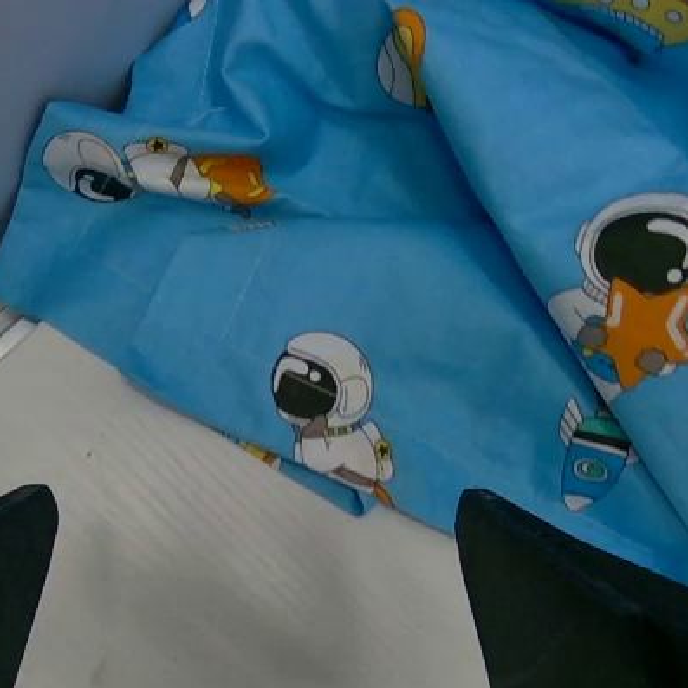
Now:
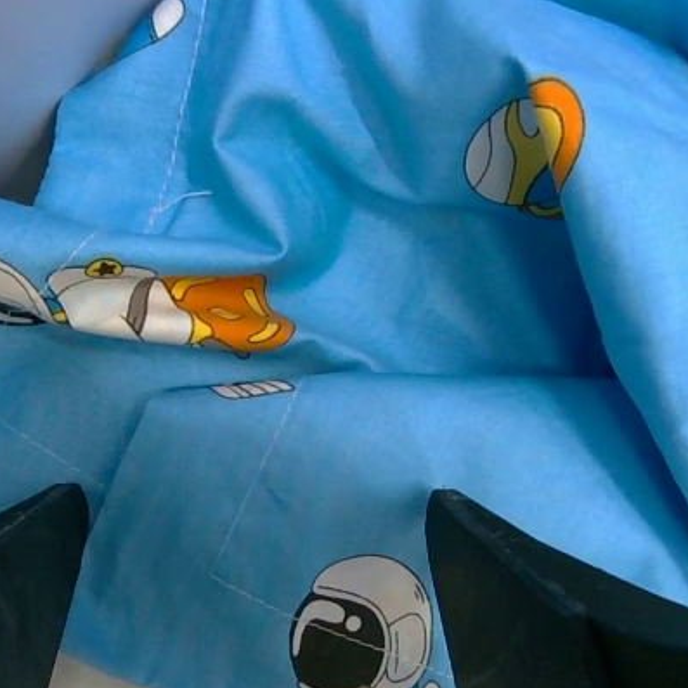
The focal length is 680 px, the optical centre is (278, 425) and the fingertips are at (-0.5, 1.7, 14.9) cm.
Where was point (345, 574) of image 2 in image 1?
[309, 343]
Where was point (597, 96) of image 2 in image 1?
[438, 19]
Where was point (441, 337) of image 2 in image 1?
[381, 202]
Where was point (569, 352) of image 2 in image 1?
[472, 210]
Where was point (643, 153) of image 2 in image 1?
[465, 49]
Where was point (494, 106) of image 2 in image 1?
[383, 33]
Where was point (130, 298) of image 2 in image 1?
[174, 168]
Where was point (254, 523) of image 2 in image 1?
[249, 308]
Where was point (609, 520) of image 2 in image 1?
[489, 306]
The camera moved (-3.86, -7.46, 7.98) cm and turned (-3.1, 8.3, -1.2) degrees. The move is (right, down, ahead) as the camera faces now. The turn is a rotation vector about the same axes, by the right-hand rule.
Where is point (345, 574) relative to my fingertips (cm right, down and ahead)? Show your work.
Same point in image 1: (309, 343)
Lens distortion: small
Without the rotation = (309, 343) rotated by (3.1, -8.3, 1.2) degrees = (212, 305)
Disparity in y = 305 − 574 = -269 px
Pixels from centre = 305 − 425 = -120 px
Depth = (focal length × move down − pixels from centre × move ahead) / disparity = (680 × (-7.46) − (-120) × 7.98) / (-269) = (-5072.8 − (-957.6)) / (-269) = -4115.2 / (-269) = 15.3 cm
Right of the camera = (x − centre x) × depth / focal length = (345 − 278) × 15.3 / 680 = 1.5 cm
Down from the camera = (y − centre y) × depth / focal length = (574 − 425) × 15.3 / 680 = 3.4 cm
Offset = (right, down, depth) − fingertips = (1.5, 3.4, 15.3) − (-0.5, 1.7, 14.9) = (2.0, 1.7, 0.4) cm
Between the fingers? maybe
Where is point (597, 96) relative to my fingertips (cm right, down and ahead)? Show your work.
Same point in image 1: (438, 19)
Lens distortion: small
Without the rotation = (438, 19) rotated by (3.1, -8.3, 1.2) degrees = (349, -19)
Disparity in x = 349 − 597 = -248 px
Pixels from centre = 349 − 278 = 71 px
Depth = (focal length × move right − pixels from centre × move ahead) / disparity = (680 × (-3.86) − 71 × 7.98) / (-248) = (-2624.8 − 566.58) / (-248) = -3191.38 / (-248) = 12.9 cm
Right of the camera = (x − centre x) × depth / focal length = (597 − 278) × 12.9 / 680 = 6.1 cm
Down from the camera = (y − centre y) × depth / focal length = (96 − 425) × 12.9 / 680 = -6.2 cm
Offset = (right, down, depth) − fingertips = (6.1, -6.2, 12.9) − (-0.5, 1.7, 14.9) = (6.6, -7.9, -2.0) cm
Between the fingers? no
